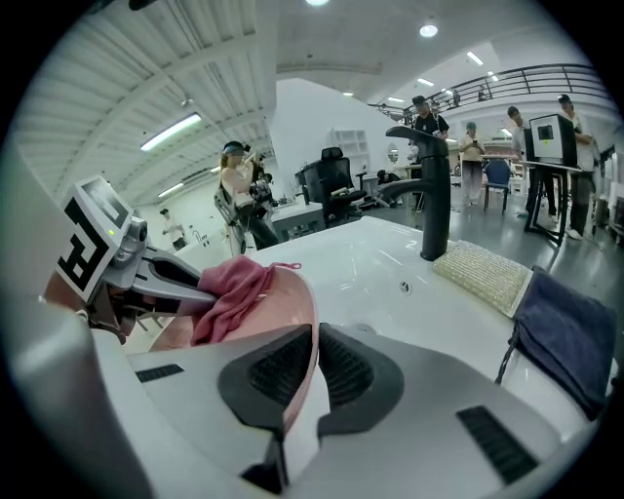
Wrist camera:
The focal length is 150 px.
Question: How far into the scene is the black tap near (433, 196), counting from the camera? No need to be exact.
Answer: 0.16 m.

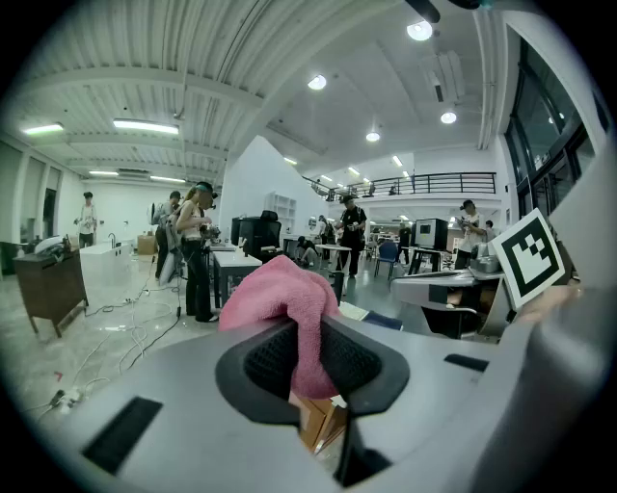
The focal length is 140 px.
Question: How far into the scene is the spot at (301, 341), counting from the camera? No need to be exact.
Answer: 0.09 m.

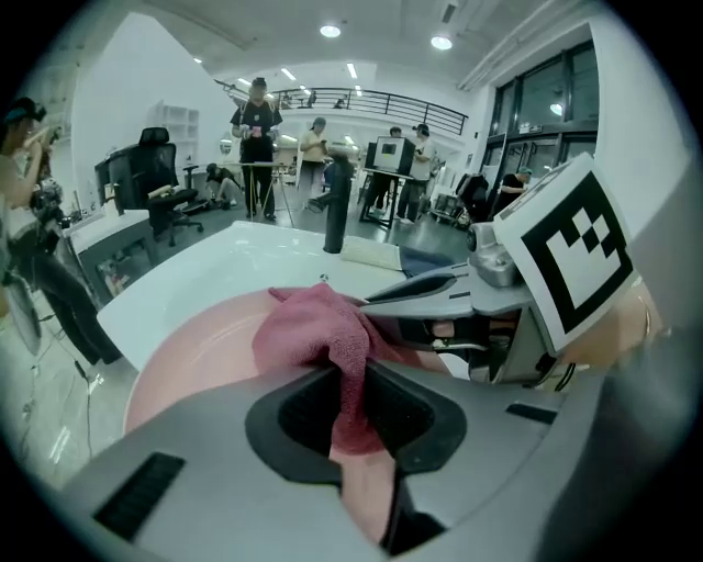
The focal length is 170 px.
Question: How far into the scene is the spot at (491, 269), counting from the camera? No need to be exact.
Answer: 0.08 m.

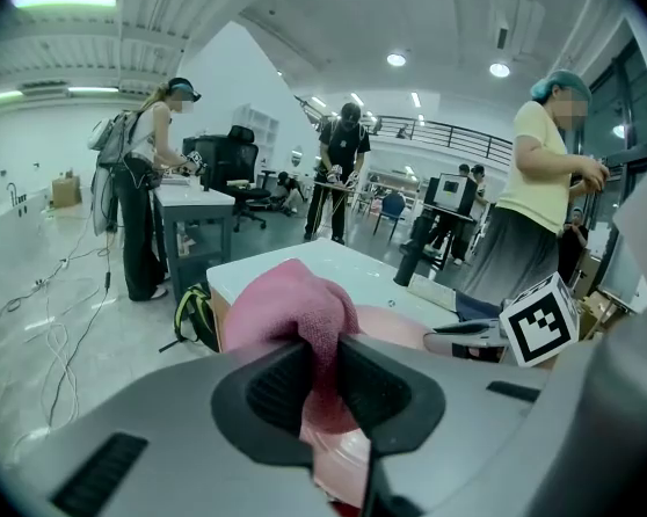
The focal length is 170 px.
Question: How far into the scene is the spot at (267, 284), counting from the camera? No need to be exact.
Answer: 0.12 m.

